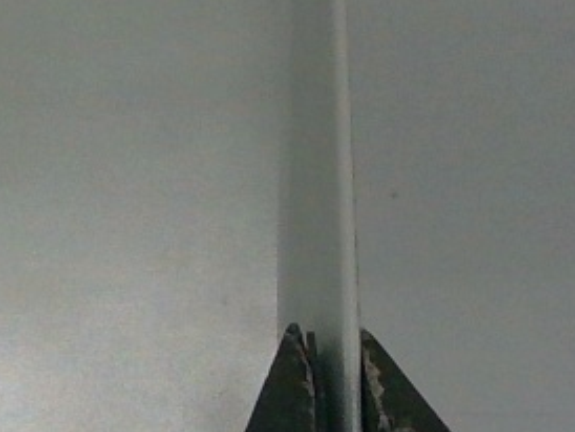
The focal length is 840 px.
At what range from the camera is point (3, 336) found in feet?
0.353

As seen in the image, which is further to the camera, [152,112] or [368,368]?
[152,112]

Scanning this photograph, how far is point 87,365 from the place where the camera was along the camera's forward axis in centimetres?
10.6

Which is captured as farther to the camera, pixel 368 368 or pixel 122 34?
pixel 122 34

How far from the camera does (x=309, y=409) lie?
8.3cm

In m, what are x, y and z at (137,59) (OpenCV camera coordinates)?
(-0.023, -0.024, 0.128)

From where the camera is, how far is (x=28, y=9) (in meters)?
0.134

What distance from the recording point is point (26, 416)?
0.337 ft

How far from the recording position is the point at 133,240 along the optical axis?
11.3cm

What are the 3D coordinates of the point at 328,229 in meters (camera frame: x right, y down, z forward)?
(0.005, 0.002, 0.103)

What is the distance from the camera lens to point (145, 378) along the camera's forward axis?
105 millimetres

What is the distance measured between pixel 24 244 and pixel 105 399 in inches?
1.00

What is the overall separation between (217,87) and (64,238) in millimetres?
32

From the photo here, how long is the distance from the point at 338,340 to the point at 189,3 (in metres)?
0.068

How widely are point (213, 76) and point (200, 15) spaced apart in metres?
0.012

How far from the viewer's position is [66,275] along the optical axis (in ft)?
0.366

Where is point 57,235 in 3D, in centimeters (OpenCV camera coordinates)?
(-3.2, 0.3, 11.4)

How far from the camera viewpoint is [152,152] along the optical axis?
12.0 centimetres

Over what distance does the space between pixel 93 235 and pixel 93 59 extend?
31 millimetres
